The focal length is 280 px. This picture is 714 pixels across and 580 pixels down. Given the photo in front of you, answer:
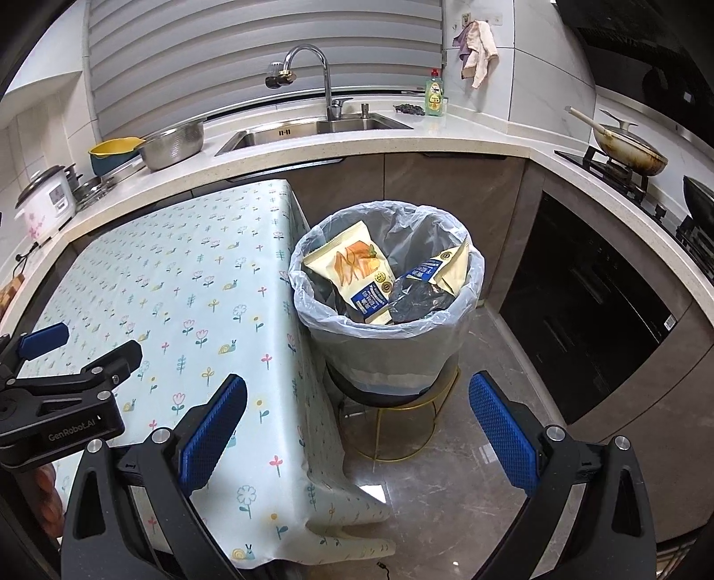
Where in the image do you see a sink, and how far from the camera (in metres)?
[313,127], 0.938 metres

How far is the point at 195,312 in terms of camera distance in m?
0.290

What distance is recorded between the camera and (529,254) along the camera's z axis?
857 mm

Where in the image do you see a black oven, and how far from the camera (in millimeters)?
[594, 308], 597 millimeters

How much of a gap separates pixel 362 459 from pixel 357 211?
2.562 ft

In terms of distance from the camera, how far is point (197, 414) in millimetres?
78

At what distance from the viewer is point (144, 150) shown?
577mm

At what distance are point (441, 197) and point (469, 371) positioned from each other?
26.63 inches

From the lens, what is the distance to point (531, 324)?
3.019ft

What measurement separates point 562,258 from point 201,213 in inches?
39.25

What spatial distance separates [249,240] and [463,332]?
1.093 feet

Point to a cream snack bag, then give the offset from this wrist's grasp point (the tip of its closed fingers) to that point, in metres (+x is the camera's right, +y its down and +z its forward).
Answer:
[357, 268], offset (-0.003, -0.081, 0.255)

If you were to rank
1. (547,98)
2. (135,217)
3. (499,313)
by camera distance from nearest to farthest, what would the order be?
(135,217), (547,98), (499,313)

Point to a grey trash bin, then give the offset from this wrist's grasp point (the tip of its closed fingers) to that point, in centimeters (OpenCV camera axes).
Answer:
[393,357], offset (3.9, 3.1, 19.2)

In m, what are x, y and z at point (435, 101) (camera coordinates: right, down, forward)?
(0.314, -0.813, 0.892)

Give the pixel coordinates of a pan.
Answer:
(632,150)

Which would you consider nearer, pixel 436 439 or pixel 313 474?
pixel 313 474

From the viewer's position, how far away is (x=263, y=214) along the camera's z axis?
1.488 ft

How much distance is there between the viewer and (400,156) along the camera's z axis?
2.130ft

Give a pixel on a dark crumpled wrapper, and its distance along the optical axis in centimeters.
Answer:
(417, 301), 34.3 centimeters

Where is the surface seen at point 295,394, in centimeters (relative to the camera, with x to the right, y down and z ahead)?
(-5.6, 8.4, 23.2)

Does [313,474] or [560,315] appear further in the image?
[560,315]

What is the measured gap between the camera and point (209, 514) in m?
0.141
